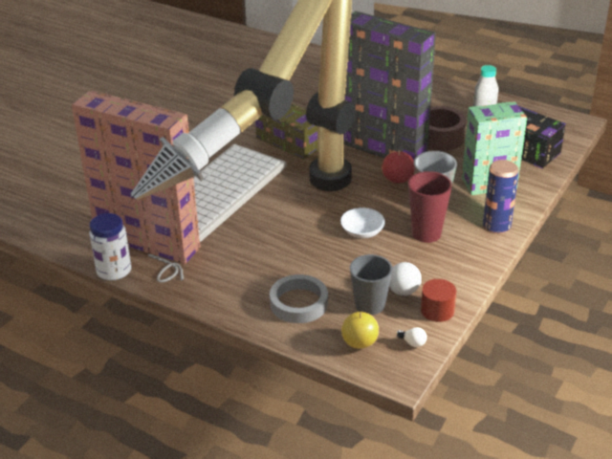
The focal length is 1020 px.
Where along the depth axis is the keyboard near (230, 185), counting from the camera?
about 200 centimetres

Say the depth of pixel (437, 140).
about 210 centimetres

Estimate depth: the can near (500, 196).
about 183 centimetres

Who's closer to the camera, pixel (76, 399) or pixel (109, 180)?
pixel (109, 180)

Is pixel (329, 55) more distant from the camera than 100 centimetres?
yes

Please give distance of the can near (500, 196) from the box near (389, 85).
about 33 centimetres

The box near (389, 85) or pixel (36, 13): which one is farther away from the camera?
pixel (36, 13)

